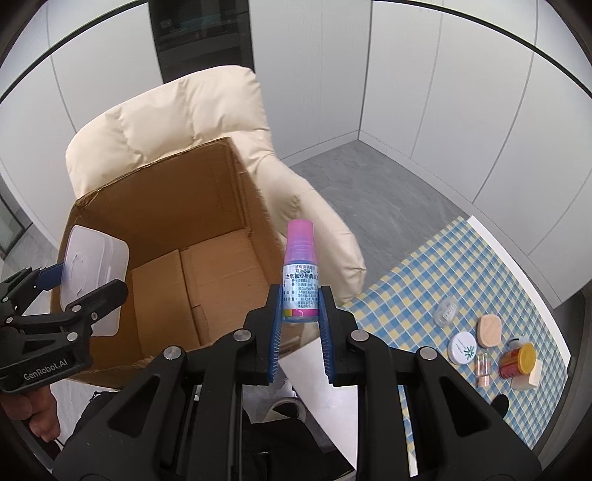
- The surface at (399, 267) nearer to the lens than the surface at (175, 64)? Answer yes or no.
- Yes.
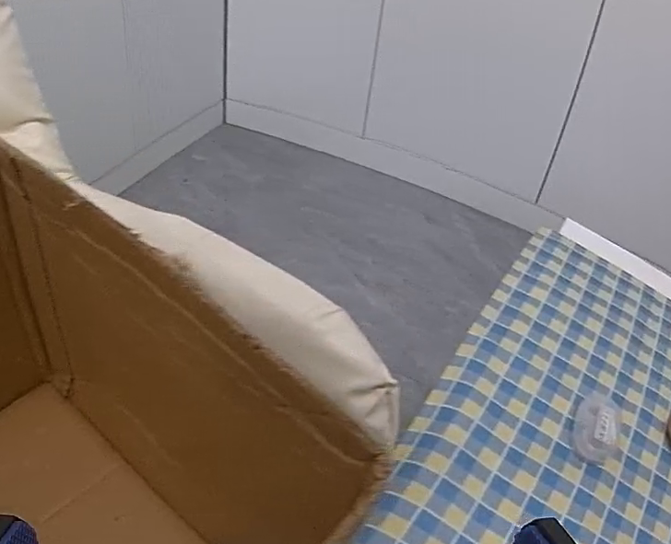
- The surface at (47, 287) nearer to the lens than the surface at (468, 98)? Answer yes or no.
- Yes.
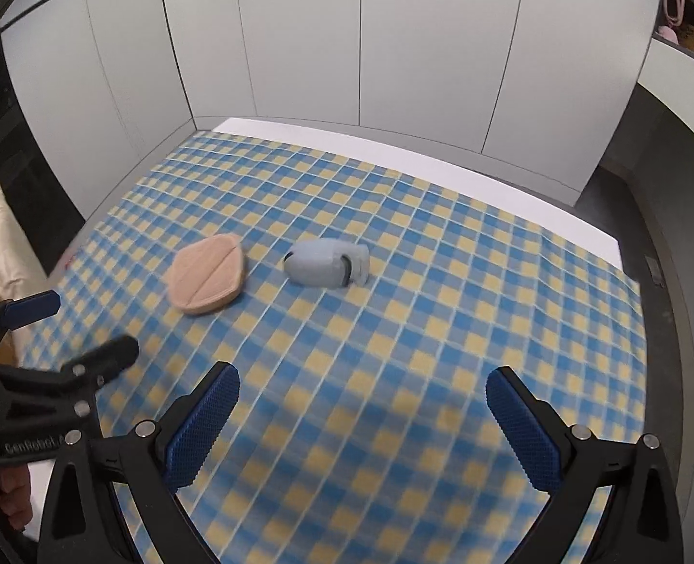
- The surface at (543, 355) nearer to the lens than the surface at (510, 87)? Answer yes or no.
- Yes.
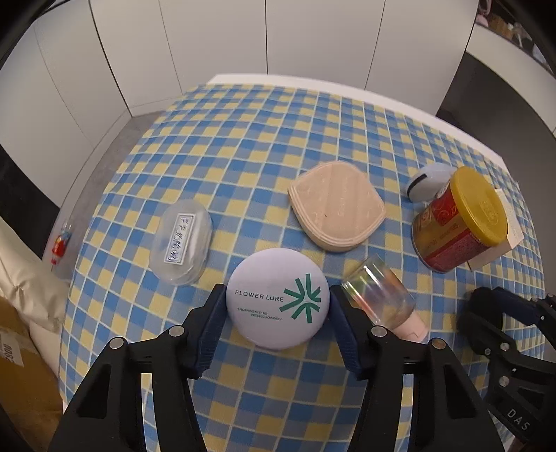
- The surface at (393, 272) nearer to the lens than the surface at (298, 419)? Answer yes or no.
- No.
